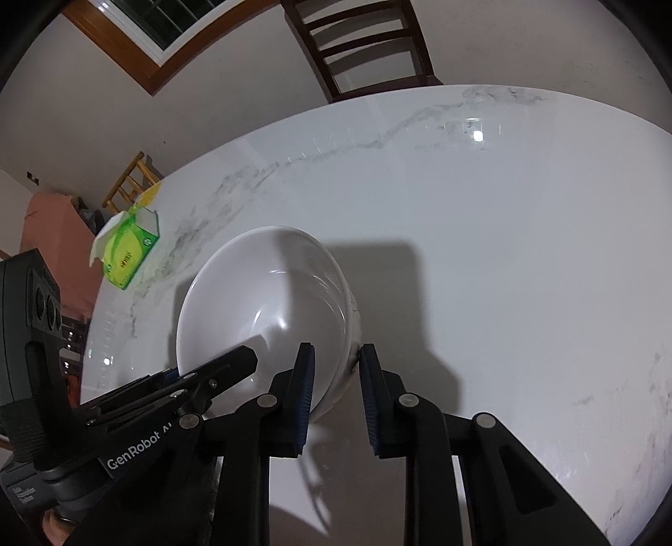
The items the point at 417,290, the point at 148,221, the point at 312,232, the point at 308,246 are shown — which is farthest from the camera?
the point at 148,221

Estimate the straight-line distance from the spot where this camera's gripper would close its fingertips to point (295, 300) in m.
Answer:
0.062

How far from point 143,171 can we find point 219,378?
1.416 metres

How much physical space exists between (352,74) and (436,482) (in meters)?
0.961

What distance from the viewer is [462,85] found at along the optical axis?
225 millimetres

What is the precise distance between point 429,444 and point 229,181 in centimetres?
37.4

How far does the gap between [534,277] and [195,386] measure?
0.689 feet

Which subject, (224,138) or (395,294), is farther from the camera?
(224,138)

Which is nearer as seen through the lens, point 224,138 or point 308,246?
point 308,246

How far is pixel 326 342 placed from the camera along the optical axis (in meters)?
0.165

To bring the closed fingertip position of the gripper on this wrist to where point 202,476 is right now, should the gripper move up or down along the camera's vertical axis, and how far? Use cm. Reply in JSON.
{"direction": "down", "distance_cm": 1.7}

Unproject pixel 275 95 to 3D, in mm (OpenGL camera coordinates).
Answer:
(-221, 711, -758)

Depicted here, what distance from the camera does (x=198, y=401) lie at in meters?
0.100

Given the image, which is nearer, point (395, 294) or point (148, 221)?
point (395, 294)

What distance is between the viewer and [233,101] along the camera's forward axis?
76.9cm

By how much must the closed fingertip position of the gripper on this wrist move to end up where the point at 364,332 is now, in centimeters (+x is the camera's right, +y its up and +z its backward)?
(1.9, 0.5, -4.2)

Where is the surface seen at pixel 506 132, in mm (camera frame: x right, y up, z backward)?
(168, 150, -179)

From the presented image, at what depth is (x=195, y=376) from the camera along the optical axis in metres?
0.113

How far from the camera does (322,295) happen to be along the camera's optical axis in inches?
6.70

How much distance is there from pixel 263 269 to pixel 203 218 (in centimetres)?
21.9

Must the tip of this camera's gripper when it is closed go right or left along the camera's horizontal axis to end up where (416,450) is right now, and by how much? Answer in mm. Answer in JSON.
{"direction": "right", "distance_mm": 20}

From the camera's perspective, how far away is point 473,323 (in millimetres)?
144

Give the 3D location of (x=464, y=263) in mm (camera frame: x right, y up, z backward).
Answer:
(88, 15, -159)

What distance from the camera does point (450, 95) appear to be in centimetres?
22.5

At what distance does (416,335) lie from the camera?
15.7cm

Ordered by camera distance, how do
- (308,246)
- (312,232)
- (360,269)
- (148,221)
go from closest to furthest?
1. (308,246)
2. (360,269)
3. (312,232)
4. (148,221)

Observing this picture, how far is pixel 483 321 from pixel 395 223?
3.85 inches
